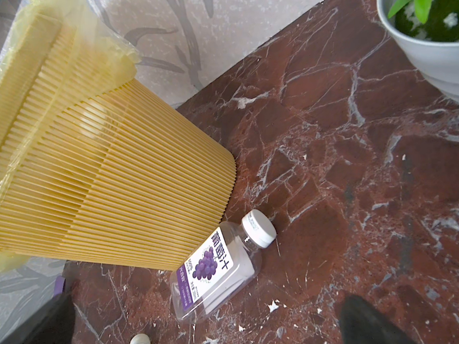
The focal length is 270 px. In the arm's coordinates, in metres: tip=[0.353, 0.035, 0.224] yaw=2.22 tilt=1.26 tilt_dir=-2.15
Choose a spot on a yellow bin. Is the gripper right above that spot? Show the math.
Yellow bin: pixel (85, 175)
Where the gripper would land: (394, 341)
Offset right in the picture ~ -0.168 m
Offset up in the picture ~ 0.129 m
Picture right, in the arm's axes = (cos(yaw), sin(yaw)) = (cos(2.22), sin(2.22)) = (-0.605, 0.797)
Picture up, in the arm's axes = (-sin(yaw), cos(yaw)) = (-0.797, -0.605)
Move = offset right * picture right + offset up * picture up = -0.168 * (-0.605, 0.797) + 0.129 * (-0.797, -0.605) = (-0.001, -0.212) m
Goal = tip + move = (0.353, 0.035) + (-0.001, -0.212) = (0.352, -0.177) m
Distance to move = sqrt((-0.001)**2 + (-0.212)**2) = 0.212 m
Lined up (within 0.02 m)? 0.212 >= 0.02, so no
